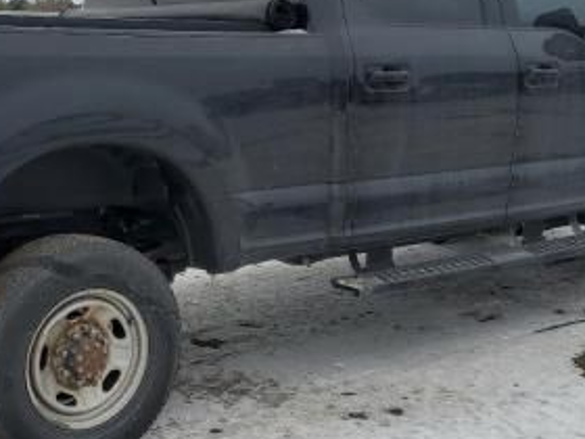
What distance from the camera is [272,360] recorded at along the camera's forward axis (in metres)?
4.73

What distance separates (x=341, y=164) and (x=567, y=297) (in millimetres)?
2334

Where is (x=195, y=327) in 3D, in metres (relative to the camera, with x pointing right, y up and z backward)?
(-0.49, -0.54, -5.23)

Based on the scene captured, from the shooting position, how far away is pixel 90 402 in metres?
3.54

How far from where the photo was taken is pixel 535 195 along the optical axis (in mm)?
5076

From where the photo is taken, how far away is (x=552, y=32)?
513 centimetres

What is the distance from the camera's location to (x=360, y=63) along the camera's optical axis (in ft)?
13.7

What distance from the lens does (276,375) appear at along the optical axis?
454cm

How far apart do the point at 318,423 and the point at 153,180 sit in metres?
1.11

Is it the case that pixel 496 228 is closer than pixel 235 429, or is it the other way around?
pixel 235 429

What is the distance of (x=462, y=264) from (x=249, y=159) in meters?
1.34

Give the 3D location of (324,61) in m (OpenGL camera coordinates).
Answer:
(0.12, 0.62, -4.07)

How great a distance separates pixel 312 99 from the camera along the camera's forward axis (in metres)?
4.03

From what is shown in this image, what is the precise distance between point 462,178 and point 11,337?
7.31 feet

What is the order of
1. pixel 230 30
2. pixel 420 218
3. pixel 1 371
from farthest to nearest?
1. pixel 420 218
2. pixel 230 30
3. pixel 1 371

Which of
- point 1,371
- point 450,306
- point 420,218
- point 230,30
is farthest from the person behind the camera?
point 450,306

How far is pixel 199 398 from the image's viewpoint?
4231mm

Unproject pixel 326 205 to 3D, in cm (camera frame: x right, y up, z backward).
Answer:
(13, 6, -417)

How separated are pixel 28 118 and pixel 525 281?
12.8 ft

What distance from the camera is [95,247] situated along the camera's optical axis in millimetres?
3485

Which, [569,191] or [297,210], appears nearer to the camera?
[297,210]

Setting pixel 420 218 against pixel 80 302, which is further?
pixel 420 218

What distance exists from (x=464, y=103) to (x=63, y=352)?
2122 mm
